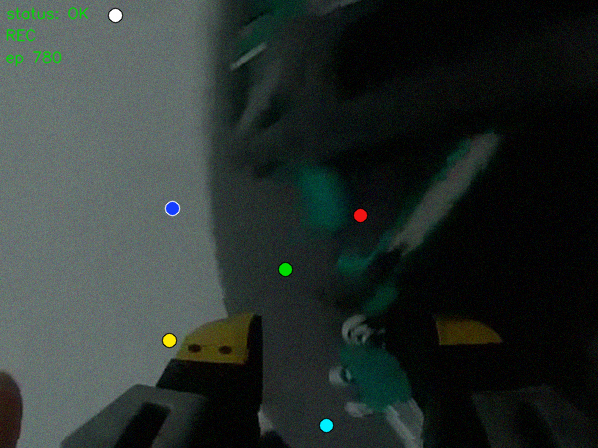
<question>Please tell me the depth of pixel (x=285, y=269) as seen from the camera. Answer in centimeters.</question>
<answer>about 26.7 cm</answer>
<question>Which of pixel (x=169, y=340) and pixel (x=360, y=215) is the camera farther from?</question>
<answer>pixel (x=169, y=340)</answer>
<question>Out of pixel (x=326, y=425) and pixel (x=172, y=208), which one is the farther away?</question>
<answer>pixel (x=172, y=208)</answer>
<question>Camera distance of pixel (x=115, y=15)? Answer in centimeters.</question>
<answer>about 37.1 cm</answer>
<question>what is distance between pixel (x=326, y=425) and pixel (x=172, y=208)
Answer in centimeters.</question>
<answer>about 37.1 cm</answer>
